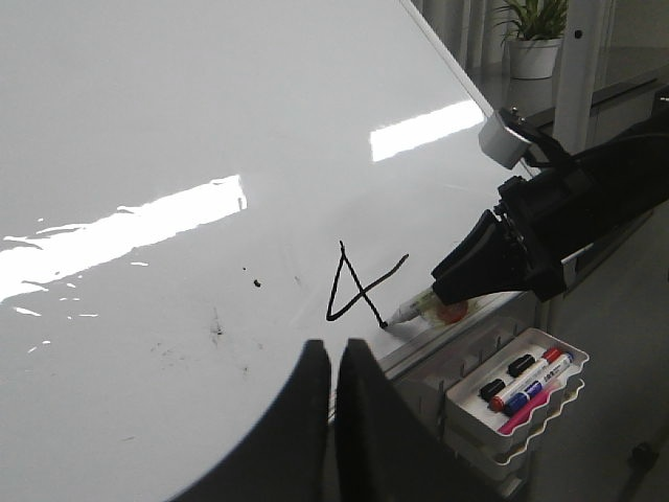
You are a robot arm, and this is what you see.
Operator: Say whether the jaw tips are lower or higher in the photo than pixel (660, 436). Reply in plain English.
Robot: The jaw tips are higher in the photo.
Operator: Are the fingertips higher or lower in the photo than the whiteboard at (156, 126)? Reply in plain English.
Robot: The fingertips are lower in the photo.
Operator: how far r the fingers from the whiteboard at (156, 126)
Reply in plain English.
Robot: Around 385 millimetres, I'd say.
